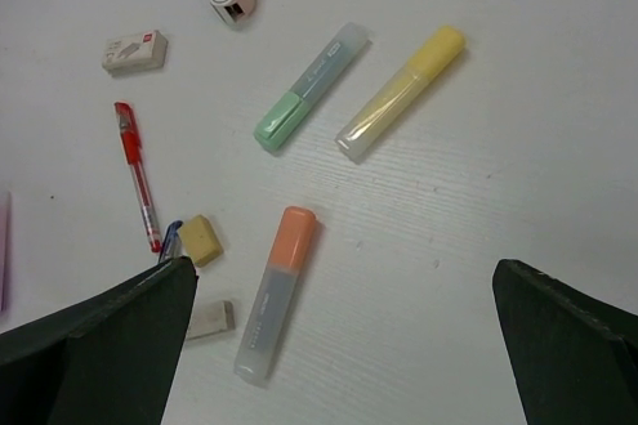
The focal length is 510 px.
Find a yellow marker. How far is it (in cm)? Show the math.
Position in the image: (446, 43)
Opposite edges: (344, 151), (458, 31)
Apparent size = sqrt((458 - 344)**2 + (151 - 31)**2) = 166 px
Actual size ~ 11.7 cm
Distance = focal length * actual size / apparent size = 510 * 11.7 / 166 = 35.9 cm
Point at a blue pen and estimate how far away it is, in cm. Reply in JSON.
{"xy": [172, 238], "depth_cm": 38.3}
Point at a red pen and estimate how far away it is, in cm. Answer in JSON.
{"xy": [129, 133], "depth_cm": 42.7}
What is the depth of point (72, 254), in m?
0.41
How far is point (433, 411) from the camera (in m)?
0.30
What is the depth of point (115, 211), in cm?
41.3
